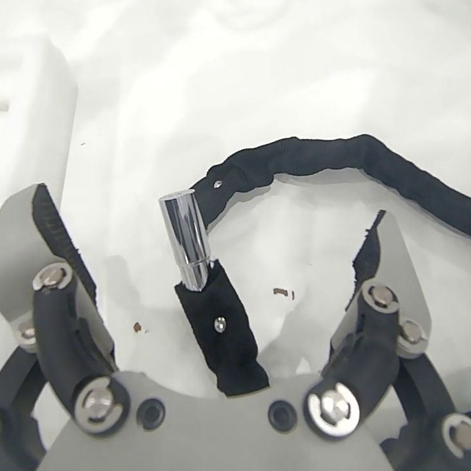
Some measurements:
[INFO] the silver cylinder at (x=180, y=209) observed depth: 5.8 in
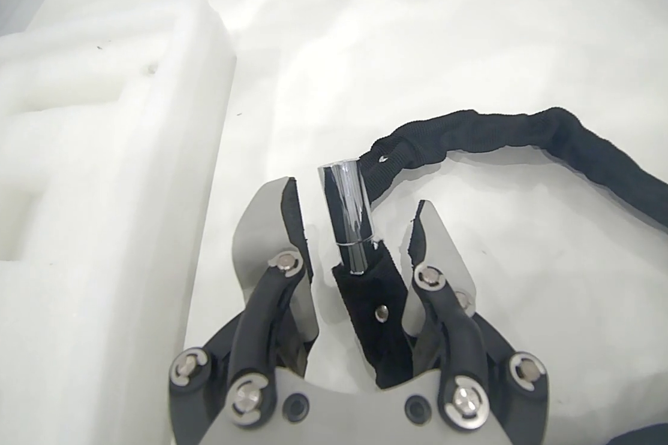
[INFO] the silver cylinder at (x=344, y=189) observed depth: 4.5 in
